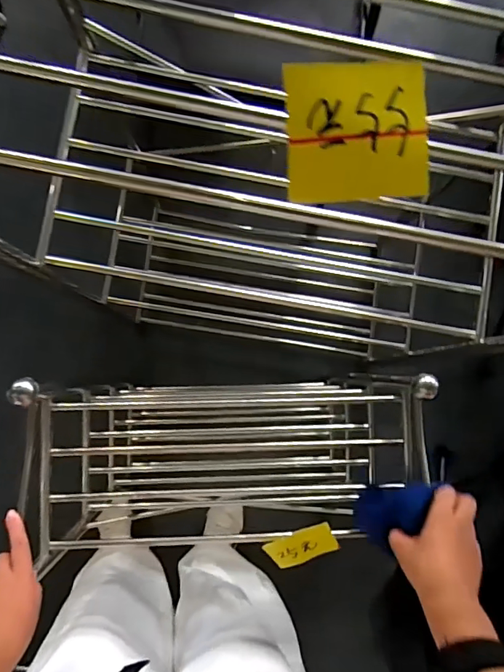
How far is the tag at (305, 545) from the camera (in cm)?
63.3
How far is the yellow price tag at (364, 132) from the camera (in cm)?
30.2
